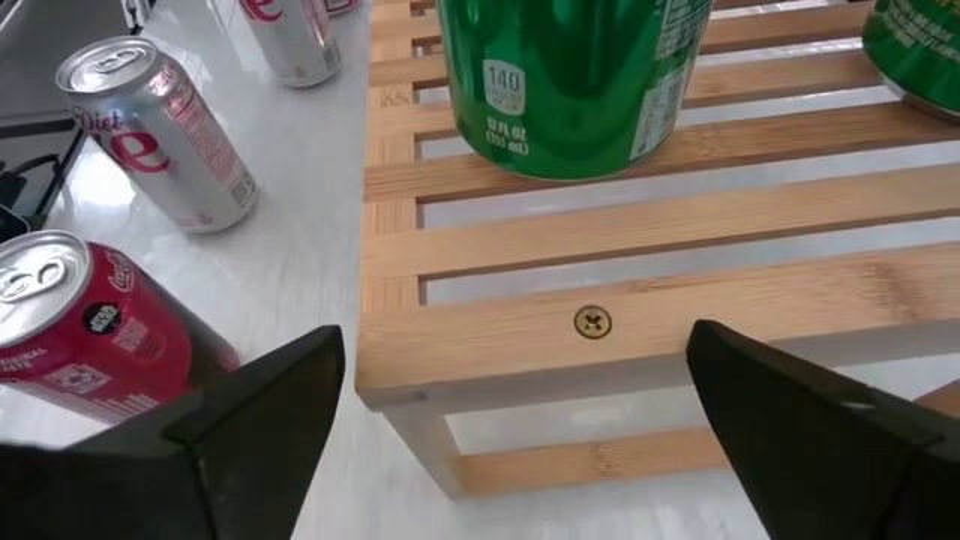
Which way does the silver can located at (302, 29) travel if it's shoved outward, away from the photo's middle, right or left? Answer in JSON.
=> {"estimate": "left"}
After flipping this image so left swaps with right, is the red Zero can located at (108, 350) on the right or left? Answer in JSON.
=> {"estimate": "right"}
